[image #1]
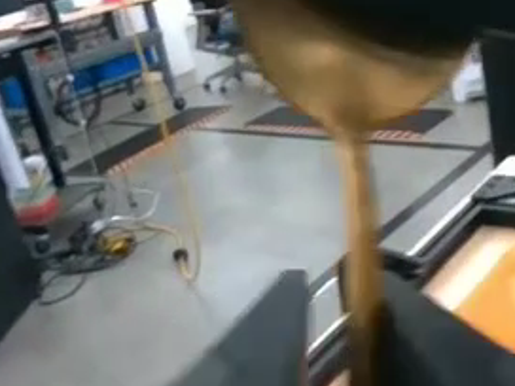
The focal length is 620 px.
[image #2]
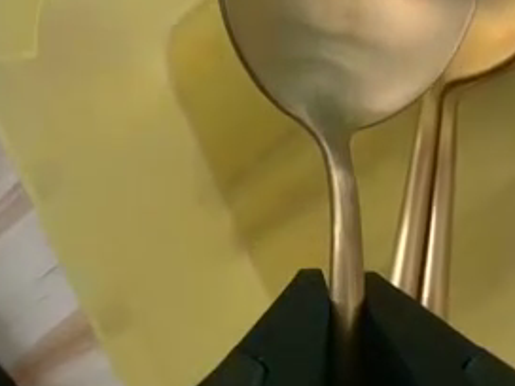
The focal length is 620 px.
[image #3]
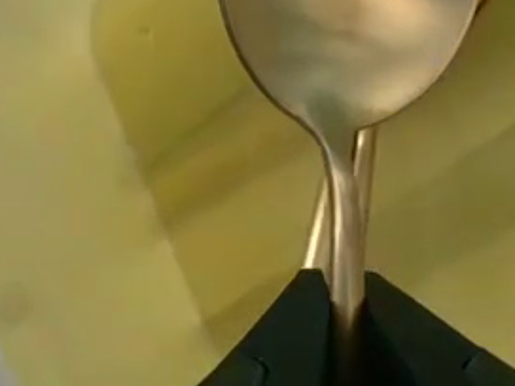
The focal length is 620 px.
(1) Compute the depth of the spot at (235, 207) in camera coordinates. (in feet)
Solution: 0.6
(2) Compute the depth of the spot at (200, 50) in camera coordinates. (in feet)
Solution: 0.5
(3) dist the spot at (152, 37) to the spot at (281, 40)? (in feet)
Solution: 0.3
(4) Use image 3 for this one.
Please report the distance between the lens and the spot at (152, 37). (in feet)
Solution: 0.5
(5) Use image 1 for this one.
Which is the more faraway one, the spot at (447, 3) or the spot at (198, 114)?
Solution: spot at (198, 114)
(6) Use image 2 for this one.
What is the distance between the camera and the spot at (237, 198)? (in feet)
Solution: 0.6
